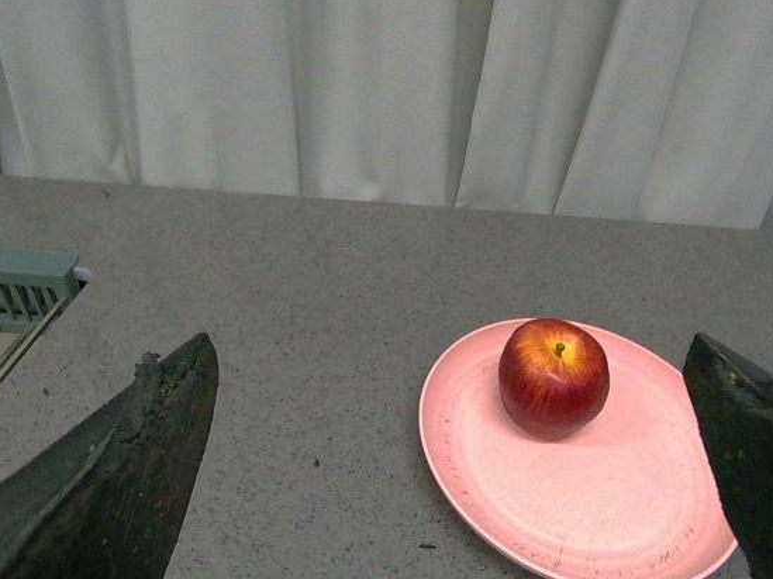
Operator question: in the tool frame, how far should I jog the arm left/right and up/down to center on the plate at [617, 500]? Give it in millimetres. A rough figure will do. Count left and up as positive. -141, -268
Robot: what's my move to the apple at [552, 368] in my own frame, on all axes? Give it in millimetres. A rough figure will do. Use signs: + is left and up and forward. -99, -196, +213
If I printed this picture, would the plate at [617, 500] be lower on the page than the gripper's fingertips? yes
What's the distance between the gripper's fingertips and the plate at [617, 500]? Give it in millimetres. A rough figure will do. 343
